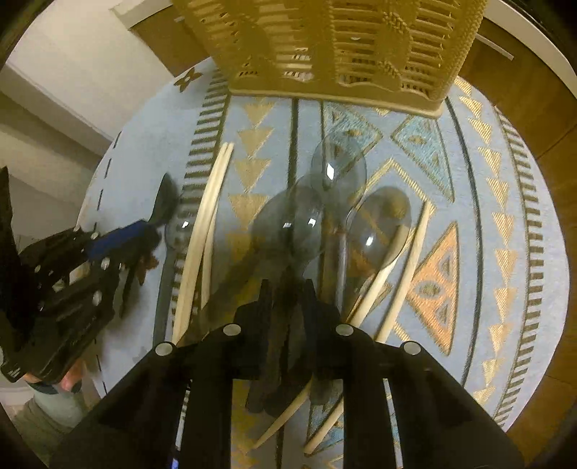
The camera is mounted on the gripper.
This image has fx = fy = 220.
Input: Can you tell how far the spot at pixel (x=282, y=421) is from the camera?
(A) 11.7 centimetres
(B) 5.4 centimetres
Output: A
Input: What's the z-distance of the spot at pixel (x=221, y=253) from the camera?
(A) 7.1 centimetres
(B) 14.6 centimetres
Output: B
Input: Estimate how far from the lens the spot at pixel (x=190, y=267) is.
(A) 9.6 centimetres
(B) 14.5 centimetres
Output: B
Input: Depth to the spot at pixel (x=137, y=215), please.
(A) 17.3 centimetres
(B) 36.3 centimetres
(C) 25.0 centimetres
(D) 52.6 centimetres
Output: A
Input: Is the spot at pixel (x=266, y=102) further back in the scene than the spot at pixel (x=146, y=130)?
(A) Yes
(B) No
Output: B
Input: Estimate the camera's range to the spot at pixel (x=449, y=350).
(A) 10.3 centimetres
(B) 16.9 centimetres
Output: A
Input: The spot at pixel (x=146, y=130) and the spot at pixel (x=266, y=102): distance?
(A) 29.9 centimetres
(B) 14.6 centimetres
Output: B
